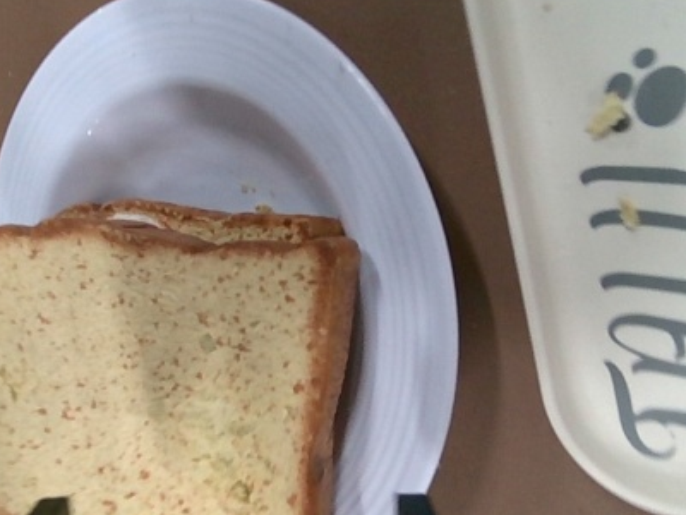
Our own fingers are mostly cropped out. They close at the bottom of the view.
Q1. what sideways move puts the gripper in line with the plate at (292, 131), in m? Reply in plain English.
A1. I need to move sideways to line up with the plate at (292, 131), and the move is 0.016m to the right.

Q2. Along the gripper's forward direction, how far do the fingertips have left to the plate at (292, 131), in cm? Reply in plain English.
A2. The fingertips would draw level with the plate at (292, 131) after a forward move of 5.2cm.

